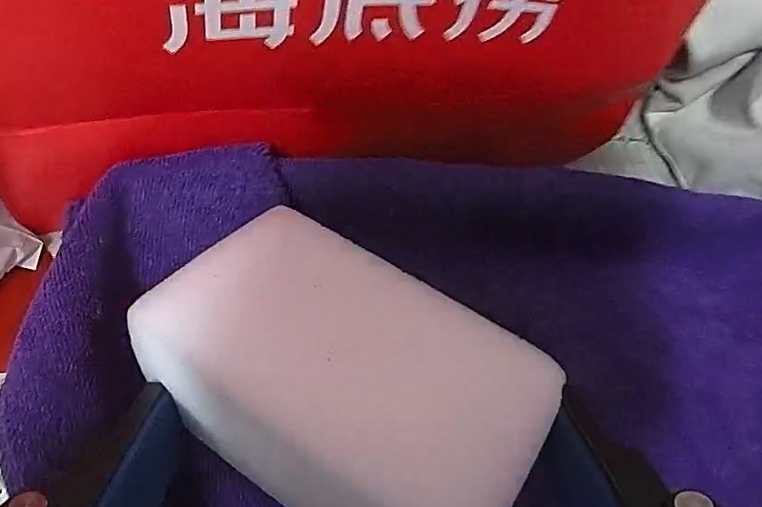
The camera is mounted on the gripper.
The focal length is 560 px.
**Question:** Suppose I mirror this picture across its horizontal axis. Would the purple towel near (694, 321) then appear on the right or left?
**Answer:** Right.

**Question:** Would pulling the purple towel near (694, 321) to the right bring it closer to the centre of the photo?
**Answer:** No.

